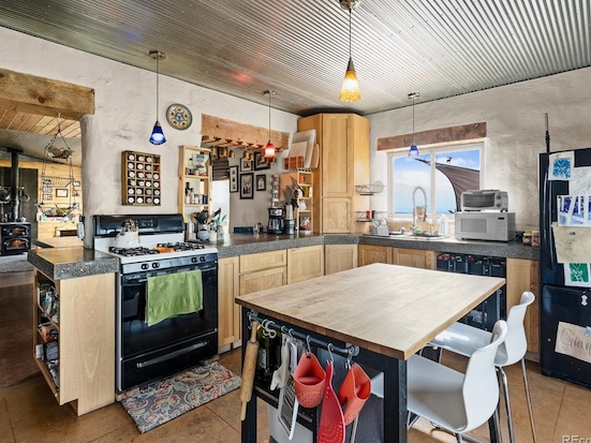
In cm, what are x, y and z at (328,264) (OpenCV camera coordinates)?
(39, 51, 397)

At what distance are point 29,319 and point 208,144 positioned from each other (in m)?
2.94

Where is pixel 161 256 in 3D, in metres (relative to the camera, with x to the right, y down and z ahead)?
(-0.98, 0.26, 2.42)

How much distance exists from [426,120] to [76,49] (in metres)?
3.73

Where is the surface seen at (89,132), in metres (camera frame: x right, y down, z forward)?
(-1.78, -0.77, 2.84)

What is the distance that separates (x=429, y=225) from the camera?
4.21 meters

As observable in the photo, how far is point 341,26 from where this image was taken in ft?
7.93

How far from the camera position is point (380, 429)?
1696mm

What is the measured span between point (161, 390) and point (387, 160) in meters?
3.83

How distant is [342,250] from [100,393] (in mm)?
2678

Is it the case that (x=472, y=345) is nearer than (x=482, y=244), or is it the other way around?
(x=472, y=345)

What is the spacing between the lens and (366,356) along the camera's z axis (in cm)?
116

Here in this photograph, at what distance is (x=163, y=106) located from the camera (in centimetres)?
325

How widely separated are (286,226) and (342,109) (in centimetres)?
174

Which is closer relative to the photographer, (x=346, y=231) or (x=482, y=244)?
(x=482, y=244)

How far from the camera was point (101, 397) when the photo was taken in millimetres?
2184

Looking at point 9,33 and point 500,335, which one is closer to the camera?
point 500,335

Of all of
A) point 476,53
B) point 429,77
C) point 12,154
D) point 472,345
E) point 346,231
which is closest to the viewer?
point 472,345

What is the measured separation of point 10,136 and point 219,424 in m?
8.10

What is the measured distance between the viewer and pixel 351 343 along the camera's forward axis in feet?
3.74

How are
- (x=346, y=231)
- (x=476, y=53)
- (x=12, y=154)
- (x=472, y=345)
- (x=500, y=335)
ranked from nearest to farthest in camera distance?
(x=500, y=335) < (x=472, y=345) < (x=476, y=53) < (x=346, y=231) < (x=12, y=154)

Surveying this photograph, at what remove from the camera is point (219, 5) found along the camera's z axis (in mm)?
2132

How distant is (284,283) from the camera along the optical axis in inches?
137
